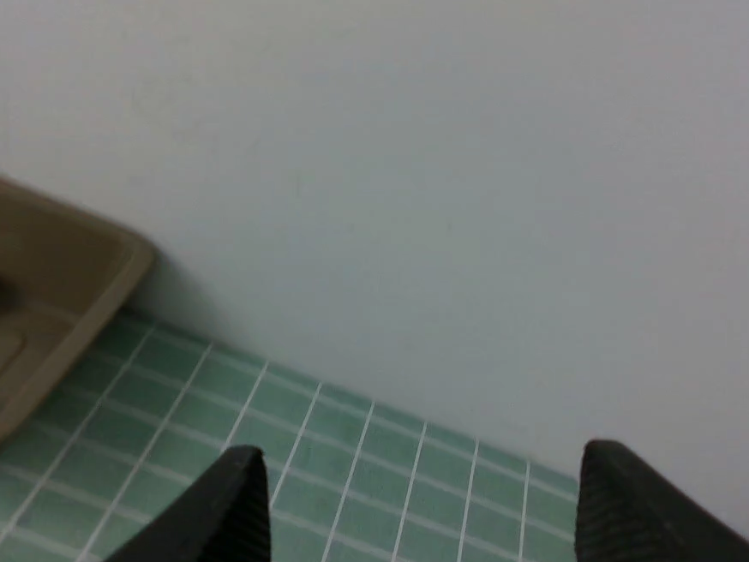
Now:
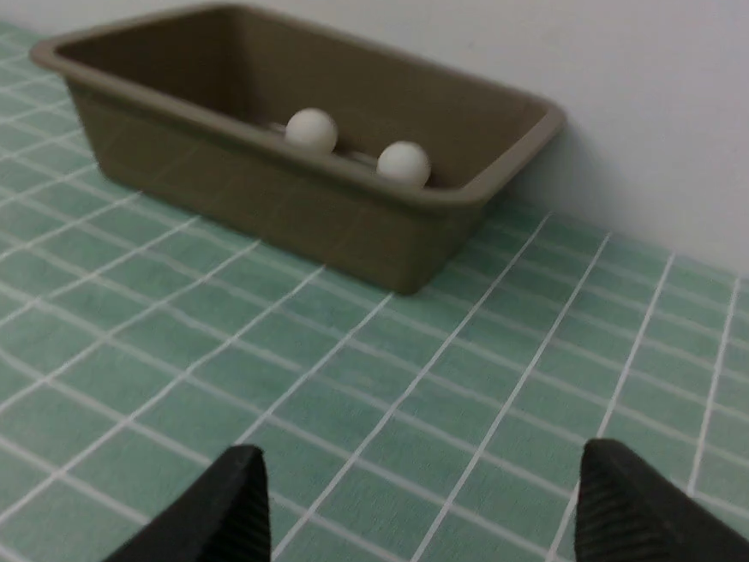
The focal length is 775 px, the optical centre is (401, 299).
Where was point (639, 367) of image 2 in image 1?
hidden
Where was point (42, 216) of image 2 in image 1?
out of view
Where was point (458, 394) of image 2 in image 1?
out of view
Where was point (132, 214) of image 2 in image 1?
out of view
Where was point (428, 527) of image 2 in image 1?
out of view
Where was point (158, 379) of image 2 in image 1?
out of view
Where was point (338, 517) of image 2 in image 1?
out of view
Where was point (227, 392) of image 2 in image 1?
out of view
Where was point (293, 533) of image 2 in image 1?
out of view
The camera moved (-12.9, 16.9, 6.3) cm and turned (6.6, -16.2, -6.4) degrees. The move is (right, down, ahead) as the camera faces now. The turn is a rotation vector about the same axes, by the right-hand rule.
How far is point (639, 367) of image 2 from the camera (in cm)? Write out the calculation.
In image 1: hidden, so can't triangulate
Depth ≈ 39.5 cm
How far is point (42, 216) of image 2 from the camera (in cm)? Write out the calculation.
In image 1: out of view, so can't triangulate
Depth ≈ 36.5 cm
